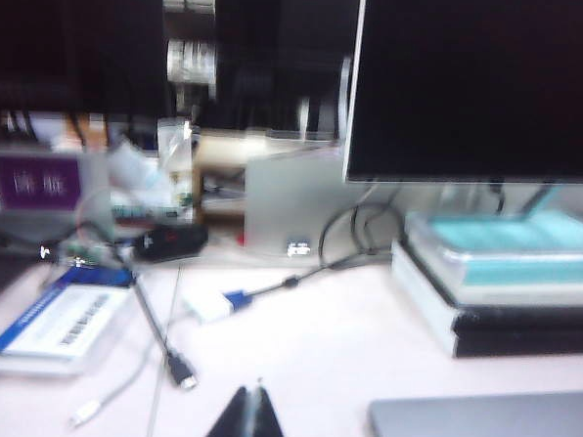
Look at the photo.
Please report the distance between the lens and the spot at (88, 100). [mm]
691 millimetres.
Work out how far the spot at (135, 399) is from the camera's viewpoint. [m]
0.413 metres.
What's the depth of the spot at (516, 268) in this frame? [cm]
52.0 centimetres.
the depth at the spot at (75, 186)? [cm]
62.3 centimetres.
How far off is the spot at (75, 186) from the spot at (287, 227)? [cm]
30.9 centimetres.
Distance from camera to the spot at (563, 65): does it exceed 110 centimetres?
No.
